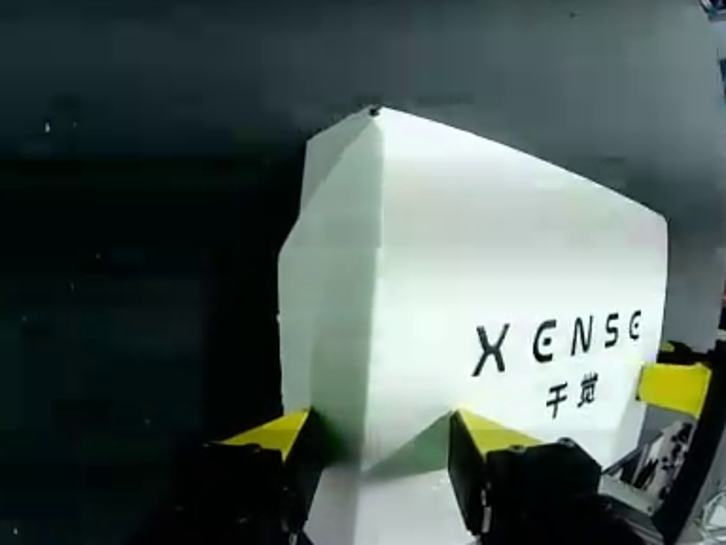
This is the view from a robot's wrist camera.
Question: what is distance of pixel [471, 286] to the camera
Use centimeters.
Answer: 10.5 cm.

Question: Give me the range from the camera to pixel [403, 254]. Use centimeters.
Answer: 9.5 cm.

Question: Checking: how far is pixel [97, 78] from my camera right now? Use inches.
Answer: 3.7 in.

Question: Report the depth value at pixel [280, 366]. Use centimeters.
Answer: 13.2 cm.

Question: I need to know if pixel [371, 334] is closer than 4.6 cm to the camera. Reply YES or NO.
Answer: NO.

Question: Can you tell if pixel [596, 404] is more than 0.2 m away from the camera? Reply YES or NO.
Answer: NO.

